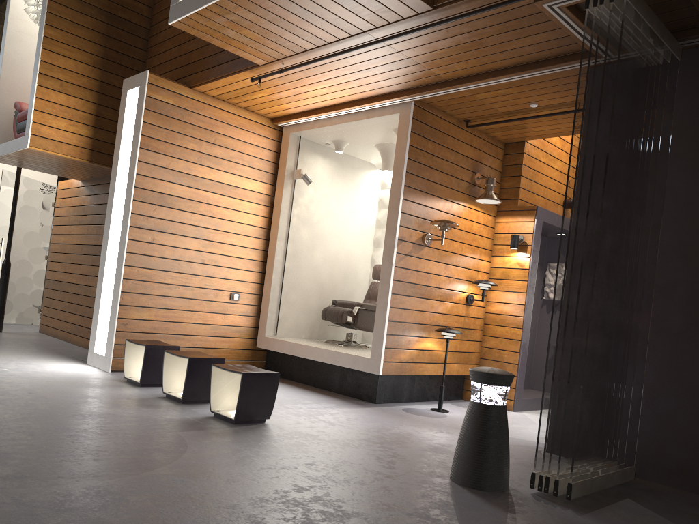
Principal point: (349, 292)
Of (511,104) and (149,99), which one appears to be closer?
(511,104)

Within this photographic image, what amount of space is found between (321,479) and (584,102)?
2.66 metres

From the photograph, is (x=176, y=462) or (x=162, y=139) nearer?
(x=176, y=462)

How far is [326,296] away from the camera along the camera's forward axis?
309 inches

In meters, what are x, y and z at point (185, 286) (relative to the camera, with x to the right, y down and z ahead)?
(-1.80, -0.07, 6.62)

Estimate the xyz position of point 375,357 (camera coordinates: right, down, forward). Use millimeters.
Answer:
(251, 643, 5921)

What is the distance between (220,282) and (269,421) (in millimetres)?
2665

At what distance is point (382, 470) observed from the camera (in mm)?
3648

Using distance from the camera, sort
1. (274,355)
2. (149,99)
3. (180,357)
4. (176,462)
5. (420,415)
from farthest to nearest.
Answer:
(274,355) → (149,99) → (420,415) → (180,357) → (176,462)

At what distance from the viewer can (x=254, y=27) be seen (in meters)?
4.80

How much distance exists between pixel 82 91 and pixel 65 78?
21 cm

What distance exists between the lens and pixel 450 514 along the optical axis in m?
2.99

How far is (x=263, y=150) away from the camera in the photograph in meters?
7.20

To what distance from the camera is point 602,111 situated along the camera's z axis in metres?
3.51

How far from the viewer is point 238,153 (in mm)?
6957

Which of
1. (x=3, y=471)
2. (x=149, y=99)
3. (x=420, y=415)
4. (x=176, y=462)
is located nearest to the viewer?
(x=3, y=471)

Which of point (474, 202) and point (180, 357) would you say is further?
point (474, 202)

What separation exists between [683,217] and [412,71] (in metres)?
2.52

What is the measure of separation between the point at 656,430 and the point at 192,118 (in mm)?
5295

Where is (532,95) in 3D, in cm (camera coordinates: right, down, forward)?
(167, -180, 553)

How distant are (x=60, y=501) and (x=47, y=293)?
717 centimetres

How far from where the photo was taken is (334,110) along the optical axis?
6463 millimetres

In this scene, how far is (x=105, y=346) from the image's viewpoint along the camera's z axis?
244 inches
